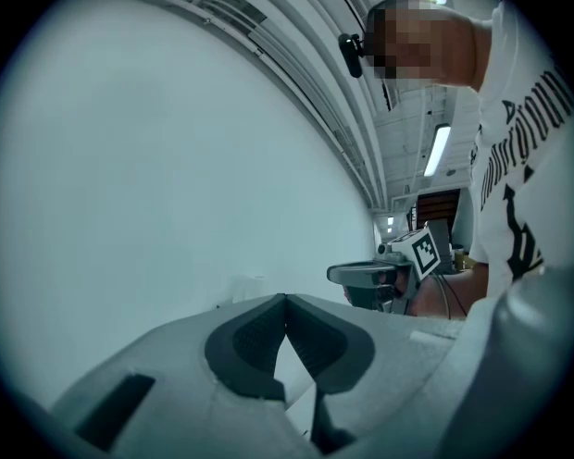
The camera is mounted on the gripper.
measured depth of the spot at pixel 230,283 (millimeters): 434
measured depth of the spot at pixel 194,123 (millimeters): 369
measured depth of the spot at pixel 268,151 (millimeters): 653
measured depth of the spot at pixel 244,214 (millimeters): 516
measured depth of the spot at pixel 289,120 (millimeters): 856
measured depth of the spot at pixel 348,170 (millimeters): 2028
